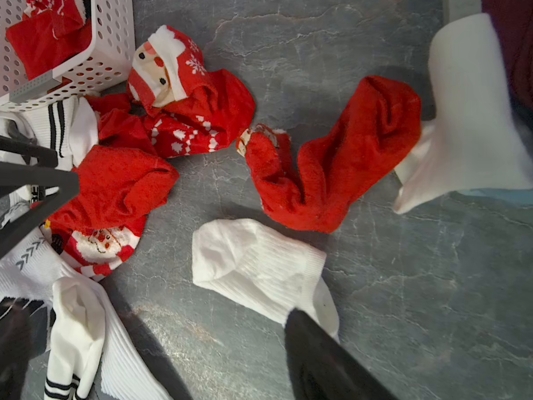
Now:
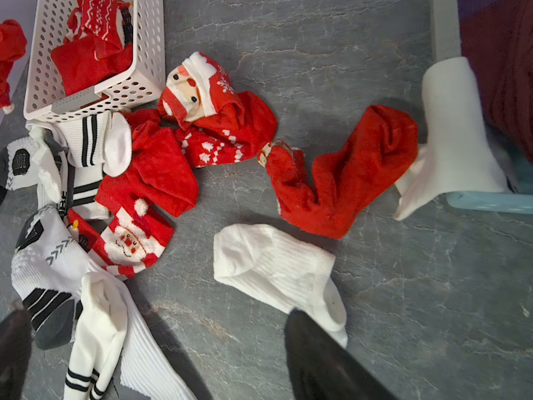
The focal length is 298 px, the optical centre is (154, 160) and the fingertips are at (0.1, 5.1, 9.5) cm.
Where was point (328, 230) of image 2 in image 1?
[318, 226]
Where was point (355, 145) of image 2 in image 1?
[348, 127]
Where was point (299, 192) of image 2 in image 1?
[283, 189]
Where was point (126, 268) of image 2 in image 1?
[102, 267]
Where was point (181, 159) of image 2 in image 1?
[151, 150]
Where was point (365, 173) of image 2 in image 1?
[359, 160]
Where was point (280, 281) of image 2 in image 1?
[265, 284]
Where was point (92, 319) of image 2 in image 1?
[66, 328]
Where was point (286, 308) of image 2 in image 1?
[272, 313]
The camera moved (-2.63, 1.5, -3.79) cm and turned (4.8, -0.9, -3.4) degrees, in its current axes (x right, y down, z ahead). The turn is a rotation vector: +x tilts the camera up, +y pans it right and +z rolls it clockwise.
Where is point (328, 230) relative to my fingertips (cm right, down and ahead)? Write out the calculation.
Same point in image 1: (318, 226)
Lens distortion: small
Corrected for the turn = (318, 226) rotated by (-4.8, 0.9, 3.4) degrees = (323, 264)
Shift in y = 264 - 230 = 34 px
Pixels from centre = 264 - 160 = 104 px
Depth = (focal length * move down - pixels from centre * move ahead) / shift = (298 * 1.5 - 104 * (-3.79)) / 34 = (447 - (-394.16)) / 34 = 841.16 / 34 = 24.7 cm
Right of the camera ≈ 14.5 cm
Down from the camera ≈ 5.4 cm
From the fingertips = (right, down, depth) - fingertips = (14.5, 5.4, 24.7) - (0.1, 5.1, 9.5) = (14.4, 0.3, 15.2) cm
Between the fingers? no
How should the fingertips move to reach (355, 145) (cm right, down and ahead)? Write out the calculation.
Same point in image 1: (348, 127)
Lens distortion: small
Corrected for the turn = (348, 127) rotated by (-4.8, 0.9, 3.4) degrees = (355, 164)
Shift in y = 164 - 145 = 19 px
Pixels from centre = 164 - 160 = 4 px
Depth = (focal length * move down - pixels from centre * move ahead) / shift = (298 * 1.5 - 4 * (-3.79)) / 19 = (447 - (-15.16)) / 19 = 462.16 / 19 = 24.3 cm
Right of the camera = (x - centre x) * depth / focal length = (355 - 154) * 24.3 / 298 = 16.4 cm
Down from the camera = (y - centre y) * depth / focal length = (145 - 160) * 24.3 / 298 = -1.2 cm
From the fingertips = (right, down, depth) - fingertips = (16.4, -1.2, 24.3) - (0.1, 5.1, 9.5) = (16.3, -6.3, 14.8) cm
Between the fingers? no
